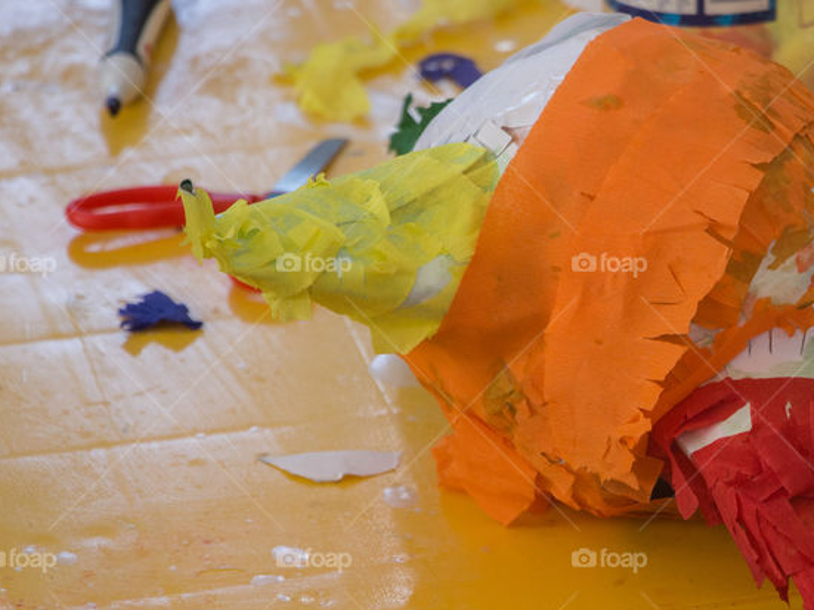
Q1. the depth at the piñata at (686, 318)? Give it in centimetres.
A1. 70.4 centimeters.

